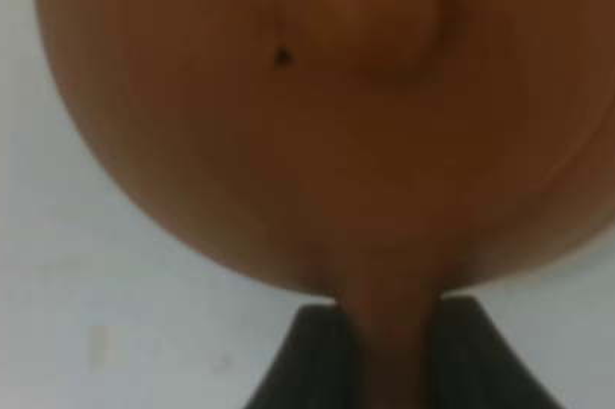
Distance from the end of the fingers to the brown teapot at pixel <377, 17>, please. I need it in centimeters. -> Roughly 5.1 centimeters.
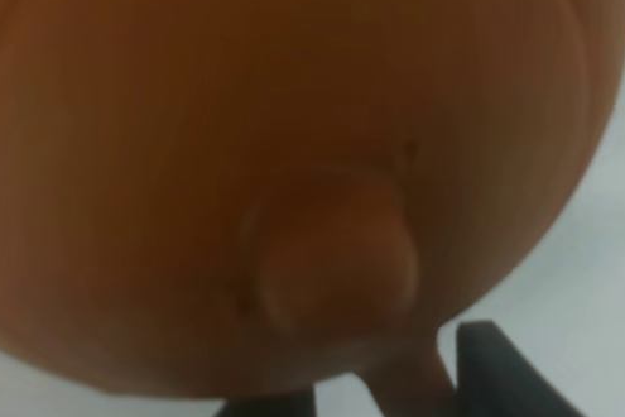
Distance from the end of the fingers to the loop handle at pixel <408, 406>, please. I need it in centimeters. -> Roughly 1.4 centimeters.
